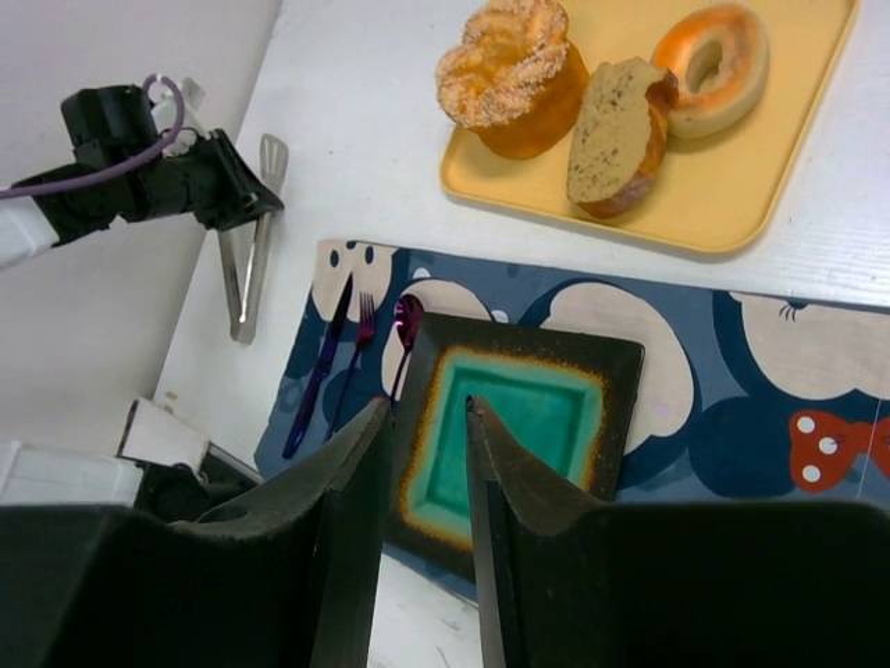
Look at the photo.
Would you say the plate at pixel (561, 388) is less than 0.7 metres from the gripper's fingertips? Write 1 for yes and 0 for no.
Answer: 1
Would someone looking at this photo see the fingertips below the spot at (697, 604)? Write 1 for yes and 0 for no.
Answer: 0
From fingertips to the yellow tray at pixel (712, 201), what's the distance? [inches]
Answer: about 13.6 inches
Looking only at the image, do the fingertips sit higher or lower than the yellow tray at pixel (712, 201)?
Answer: lower
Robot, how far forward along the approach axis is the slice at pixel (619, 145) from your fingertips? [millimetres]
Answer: about 288 millimetres
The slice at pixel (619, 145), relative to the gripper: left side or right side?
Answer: right
